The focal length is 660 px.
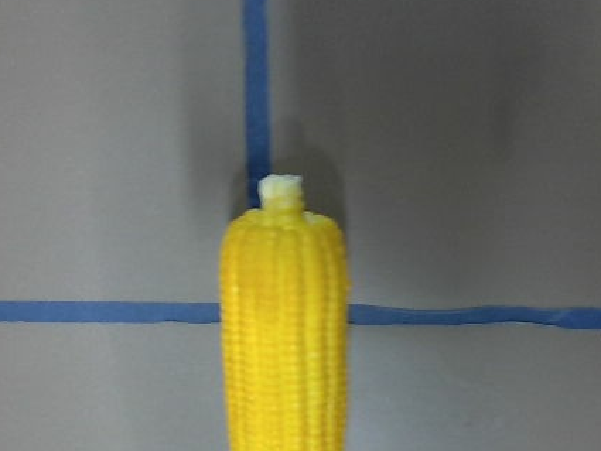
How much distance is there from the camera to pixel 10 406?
0.305m

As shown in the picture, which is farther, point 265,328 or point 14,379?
point 14,379

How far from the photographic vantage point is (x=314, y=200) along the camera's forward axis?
282 mm

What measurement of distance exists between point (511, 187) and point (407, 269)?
0.057 m

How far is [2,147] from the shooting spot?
28.0cm

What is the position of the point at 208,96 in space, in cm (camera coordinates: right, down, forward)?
(-3.7, -5.2, 27.4)

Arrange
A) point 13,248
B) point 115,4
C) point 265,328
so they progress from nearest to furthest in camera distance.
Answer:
point 265,328 < point 115,4 < point 13,248

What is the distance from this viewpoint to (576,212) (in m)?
0.281

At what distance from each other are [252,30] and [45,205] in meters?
0.113

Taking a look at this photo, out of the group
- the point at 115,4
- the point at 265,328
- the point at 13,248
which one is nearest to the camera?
the point at 265,328

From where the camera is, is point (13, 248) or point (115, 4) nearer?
point (115, 4)

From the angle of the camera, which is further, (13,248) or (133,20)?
(13,248)

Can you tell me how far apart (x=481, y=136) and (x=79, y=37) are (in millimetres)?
167

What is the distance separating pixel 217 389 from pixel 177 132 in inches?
4.60

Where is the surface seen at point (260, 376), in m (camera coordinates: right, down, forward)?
(-0.015, 0.058, 0.250)

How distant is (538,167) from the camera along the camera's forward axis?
0.277 meters

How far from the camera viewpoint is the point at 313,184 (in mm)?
281

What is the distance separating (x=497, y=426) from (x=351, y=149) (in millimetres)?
149

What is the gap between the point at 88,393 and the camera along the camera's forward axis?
0.303 metres

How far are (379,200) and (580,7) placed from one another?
0.113 meters

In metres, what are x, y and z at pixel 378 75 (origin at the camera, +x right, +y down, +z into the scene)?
(0.032, -0.062, 0.270)

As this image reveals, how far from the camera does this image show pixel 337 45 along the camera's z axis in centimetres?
26.8

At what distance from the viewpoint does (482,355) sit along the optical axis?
0.296 metres
